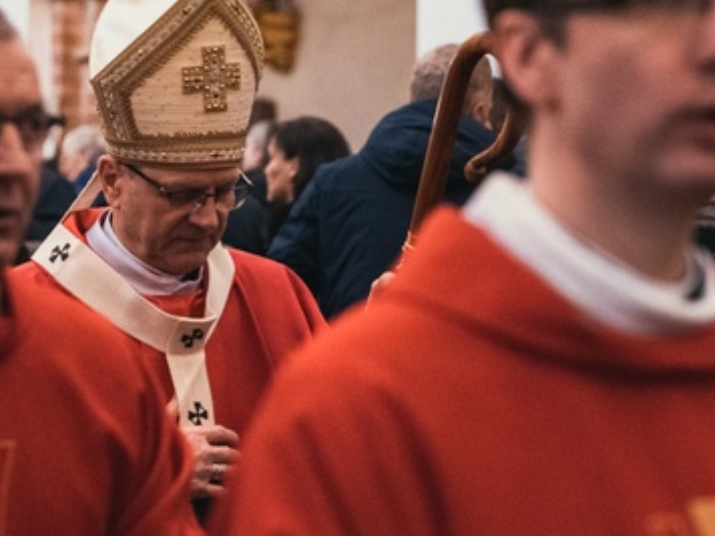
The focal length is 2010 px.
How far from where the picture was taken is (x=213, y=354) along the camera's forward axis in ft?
11.6

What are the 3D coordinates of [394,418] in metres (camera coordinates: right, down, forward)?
(0.03, 0.11, 1.53)

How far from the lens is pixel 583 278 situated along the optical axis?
157 centimetres

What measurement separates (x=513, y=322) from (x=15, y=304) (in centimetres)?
86

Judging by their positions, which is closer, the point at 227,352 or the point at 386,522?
the point at 386,522

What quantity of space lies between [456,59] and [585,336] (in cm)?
171

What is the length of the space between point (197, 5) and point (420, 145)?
141 centimetres

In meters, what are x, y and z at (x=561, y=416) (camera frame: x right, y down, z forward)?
(0.16, 0.12, 1.57)

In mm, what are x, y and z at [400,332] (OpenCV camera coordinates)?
(34, 51, 1581)

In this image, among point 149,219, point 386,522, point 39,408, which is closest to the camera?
point 386,522

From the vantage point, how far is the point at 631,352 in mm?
1585

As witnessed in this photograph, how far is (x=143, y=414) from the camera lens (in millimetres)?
2345

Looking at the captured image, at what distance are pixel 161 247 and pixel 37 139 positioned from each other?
4.16 feet

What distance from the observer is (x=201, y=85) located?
358cm

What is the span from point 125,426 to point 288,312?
1.32m

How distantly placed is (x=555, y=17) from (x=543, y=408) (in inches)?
12.2

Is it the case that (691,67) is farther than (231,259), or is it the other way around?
(231,259)

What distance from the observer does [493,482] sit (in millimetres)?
1532

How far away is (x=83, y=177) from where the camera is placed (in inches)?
319

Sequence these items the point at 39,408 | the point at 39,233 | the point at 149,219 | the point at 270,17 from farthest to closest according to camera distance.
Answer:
1. the point at 270,17
2. the point at 39,233
3. the point at 149,219
4. the point at 39,408

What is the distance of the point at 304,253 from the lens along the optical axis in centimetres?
510

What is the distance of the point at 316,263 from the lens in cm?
513

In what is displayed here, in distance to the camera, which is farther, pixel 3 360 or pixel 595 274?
pixel 3 360
